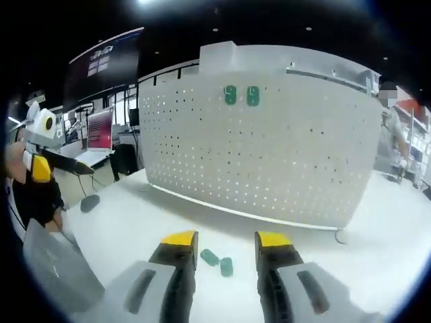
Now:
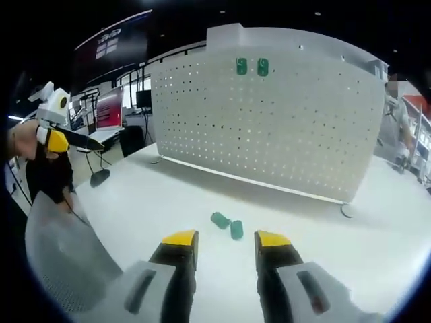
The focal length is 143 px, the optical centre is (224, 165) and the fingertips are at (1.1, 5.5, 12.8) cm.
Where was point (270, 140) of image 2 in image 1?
[261, 173]
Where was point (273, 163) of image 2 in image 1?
[264, 196]
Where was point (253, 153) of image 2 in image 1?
[243, 186]
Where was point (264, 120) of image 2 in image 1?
[254, 152]
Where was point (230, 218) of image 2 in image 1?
[219, 255]
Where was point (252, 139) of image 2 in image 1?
[242, 171]
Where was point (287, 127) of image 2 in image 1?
[279, 158]
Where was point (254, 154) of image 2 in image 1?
[244, 187]
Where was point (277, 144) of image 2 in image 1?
[268, 176]
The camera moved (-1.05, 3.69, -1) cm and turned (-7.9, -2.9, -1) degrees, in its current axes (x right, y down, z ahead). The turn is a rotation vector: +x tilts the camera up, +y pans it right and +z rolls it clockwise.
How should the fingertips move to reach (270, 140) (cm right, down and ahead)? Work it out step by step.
In image 1: (261, 173)
Lens distortion: too large to triangulate
Estimated depth ≈ 33.6 cm
Right of the camera ≈ 11.4 cm
Down from the camera ≈ -6.0 cm
From the fingertips = (right, down, depth) - fingertips = (11.4, -6.0, 33.6) - (1.1, 5.5, 12.8) = (10.3, -11.5, 20.8) cm
Between the fingers? no
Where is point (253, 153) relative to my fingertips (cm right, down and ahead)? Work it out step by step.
In image 1: (243, 186)
Lens distortion: small
With the camera's turn undone = (243, 186) rotated by (7.9, 2.9, 1) degrees = (250, 167)
Disparity in y = 167 - 153 = 14 px
Pixels from centre = 167 - 165 = 2 px
Depth = (focal length × move down - pixels from centre × move ahead) / disparity = (143 × 3.69 - 2 × (-1)) / 14 = (527.67 - (-2)) / 14 = 529.67 / 14 = 37.8 cm
Right of the camera ≈ 7.9 cm
Down from the camera ≈ -3.1 cm
From the fingertips = (right, down, depth) - fingertips = (7.9, -3.1, 37.8) - (1.1, 5.5, 12.8) = (6.8, -8.6, 25.0) cm
Between the fingers? no
